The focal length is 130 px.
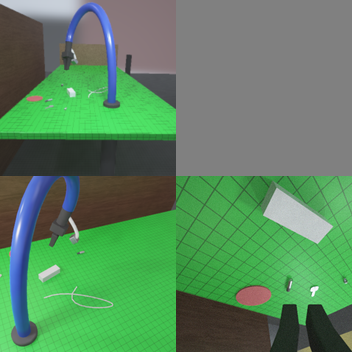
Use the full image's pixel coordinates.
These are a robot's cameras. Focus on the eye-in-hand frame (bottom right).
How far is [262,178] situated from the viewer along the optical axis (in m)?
0.164

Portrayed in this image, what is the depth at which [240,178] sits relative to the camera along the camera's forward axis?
0.163m

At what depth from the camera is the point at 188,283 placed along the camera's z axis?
0.900 feet

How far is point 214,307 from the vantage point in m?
0.582

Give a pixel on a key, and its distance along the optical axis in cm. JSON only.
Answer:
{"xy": [314, 289], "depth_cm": 33.9}

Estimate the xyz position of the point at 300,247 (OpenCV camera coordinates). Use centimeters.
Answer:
(7.1, -3.0, 23.8)

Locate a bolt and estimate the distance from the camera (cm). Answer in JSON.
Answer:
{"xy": [345, 280], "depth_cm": 31.6}

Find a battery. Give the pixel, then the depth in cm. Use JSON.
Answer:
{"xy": [289, 284], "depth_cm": 29.8}

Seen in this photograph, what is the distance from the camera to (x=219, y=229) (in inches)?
7.97

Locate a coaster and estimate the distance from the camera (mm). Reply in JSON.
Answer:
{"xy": [253, 295], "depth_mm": 322}

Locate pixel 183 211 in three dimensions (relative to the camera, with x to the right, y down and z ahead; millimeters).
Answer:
(-99, -64, 183)

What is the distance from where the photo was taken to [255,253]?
238 mm

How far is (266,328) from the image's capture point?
27.89 inches

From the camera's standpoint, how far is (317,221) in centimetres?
17.3

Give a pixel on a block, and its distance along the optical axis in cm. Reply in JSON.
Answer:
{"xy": [294, 213], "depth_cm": 16.4}
